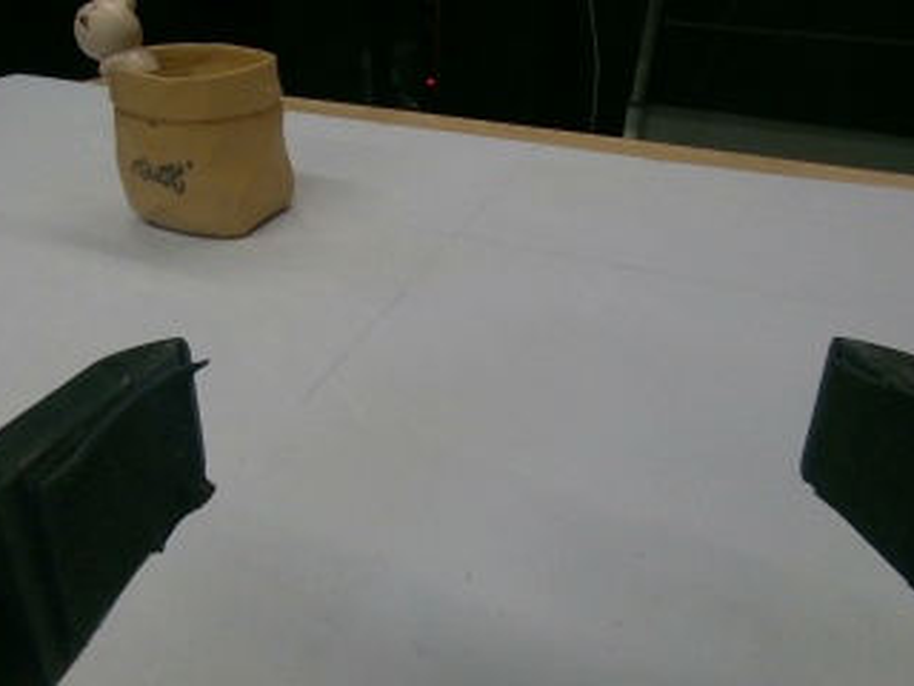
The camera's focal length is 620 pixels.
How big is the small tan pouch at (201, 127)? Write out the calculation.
Actual size ≈ 10.3 cm
Opposite edges: (194, 42), (211, 236)
Size in the image = √((211 - 194)² + (236 - 42)²) = 195 px
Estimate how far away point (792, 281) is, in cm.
27.5
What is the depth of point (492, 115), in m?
1.822
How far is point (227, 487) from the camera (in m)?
0.180
